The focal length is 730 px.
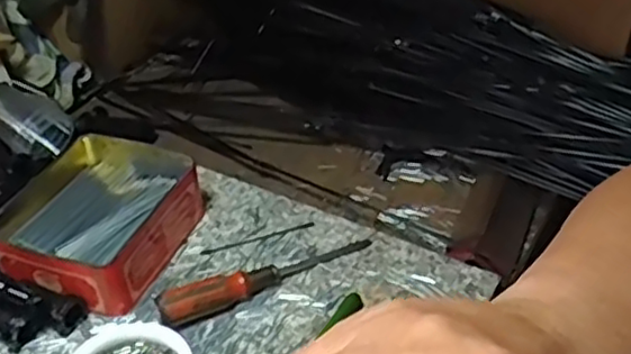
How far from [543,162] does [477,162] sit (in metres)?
0.064

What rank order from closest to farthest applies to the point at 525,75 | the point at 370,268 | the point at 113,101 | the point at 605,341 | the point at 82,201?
the point at 605,341, the point at 370,268, the point at 82,201, the point at 525,75, the point at 113,101

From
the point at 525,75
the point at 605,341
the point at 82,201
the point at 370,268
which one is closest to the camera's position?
the point at 605,341

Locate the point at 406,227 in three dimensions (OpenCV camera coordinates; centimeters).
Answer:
(7.2, 4.0, 56.9)

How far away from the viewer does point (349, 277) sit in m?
0.504

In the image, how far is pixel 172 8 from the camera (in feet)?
2.618

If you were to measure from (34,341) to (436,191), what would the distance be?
1.078ft

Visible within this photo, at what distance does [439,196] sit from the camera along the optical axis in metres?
0.609

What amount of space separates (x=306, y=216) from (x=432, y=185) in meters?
0.130

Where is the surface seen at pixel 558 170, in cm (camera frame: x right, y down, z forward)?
(18.9, -0.5, 55.9)

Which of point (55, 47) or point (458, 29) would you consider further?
point (55, 47)

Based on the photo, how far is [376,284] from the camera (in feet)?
1.638

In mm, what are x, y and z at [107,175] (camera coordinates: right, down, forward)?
(-163, -1, 585)

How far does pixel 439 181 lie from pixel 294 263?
0.176m

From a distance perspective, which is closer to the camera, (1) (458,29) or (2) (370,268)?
(2) (370,268)

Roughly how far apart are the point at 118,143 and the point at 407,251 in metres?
0.232

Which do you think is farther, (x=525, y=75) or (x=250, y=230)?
(x=525, y=75)

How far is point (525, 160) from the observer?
1.888ft

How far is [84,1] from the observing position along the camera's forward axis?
692mm

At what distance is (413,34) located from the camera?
676 mm

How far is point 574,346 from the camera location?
184mm

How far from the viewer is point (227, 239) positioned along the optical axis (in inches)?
21.27

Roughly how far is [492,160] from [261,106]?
233mm
